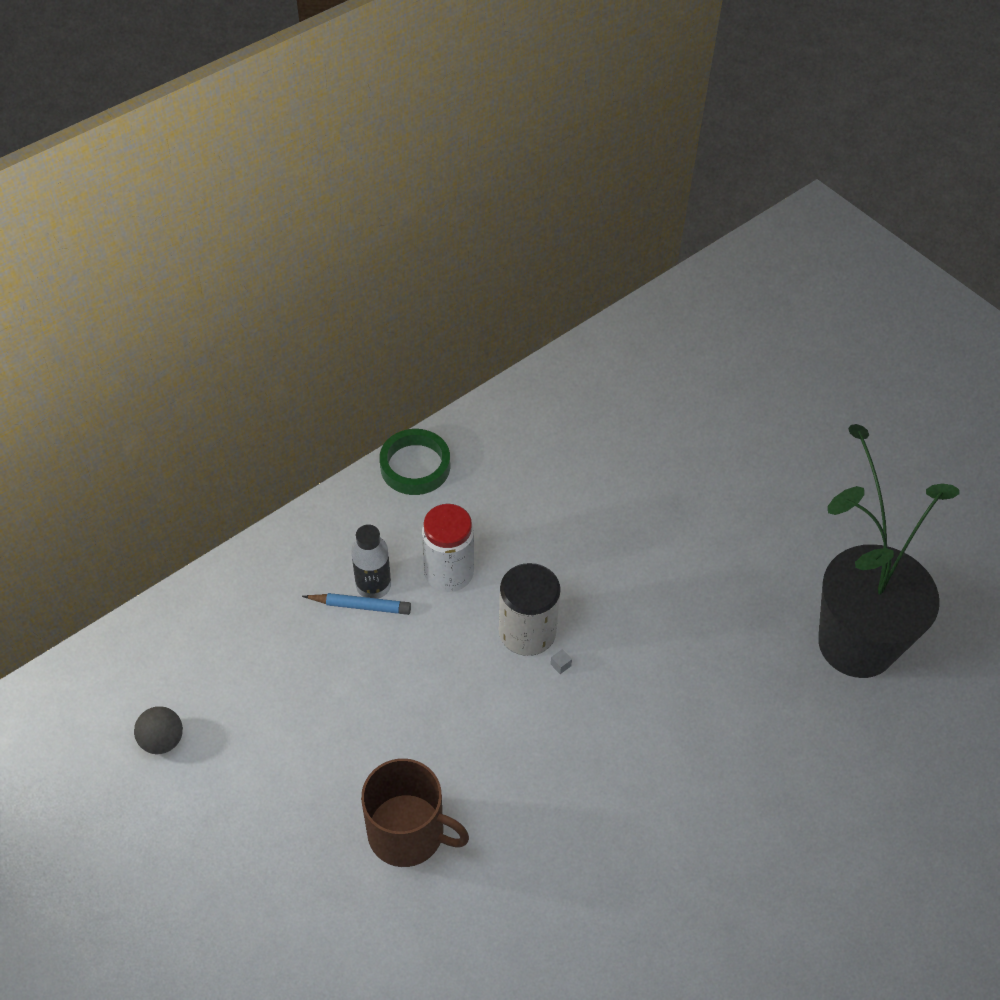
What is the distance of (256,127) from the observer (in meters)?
1.73

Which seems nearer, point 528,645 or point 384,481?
point 528,645

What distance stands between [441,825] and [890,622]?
1.906 feet

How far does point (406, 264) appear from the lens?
2.12 m

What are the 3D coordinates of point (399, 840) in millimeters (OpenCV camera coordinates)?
(-111, 375, 1480)

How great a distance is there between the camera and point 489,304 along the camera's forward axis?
2355 millimetres

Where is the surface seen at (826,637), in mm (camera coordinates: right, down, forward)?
(405, 171, 1669)

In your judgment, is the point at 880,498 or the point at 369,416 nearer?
the point at 880,498

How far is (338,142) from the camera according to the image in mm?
1847

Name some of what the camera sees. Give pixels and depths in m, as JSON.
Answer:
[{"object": "marker", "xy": [362, 603], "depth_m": 1.733}, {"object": "bottle", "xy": [371, 563], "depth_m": 1.687}]

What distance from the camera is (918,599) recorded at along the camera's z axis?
5.314 ft

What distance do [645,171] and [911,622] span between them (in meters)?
1.11

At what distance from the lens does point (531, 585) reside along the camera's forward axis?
164.1 cm

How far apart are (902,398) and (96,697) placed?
1.20 meters

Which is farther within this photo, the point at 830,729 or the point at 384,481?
the point at 384,481

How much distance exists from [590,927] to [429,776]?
0.25 meters

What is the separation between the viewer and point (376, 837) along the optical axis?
4.920 feet

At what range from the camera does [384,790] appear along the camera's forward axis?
156.3 cm
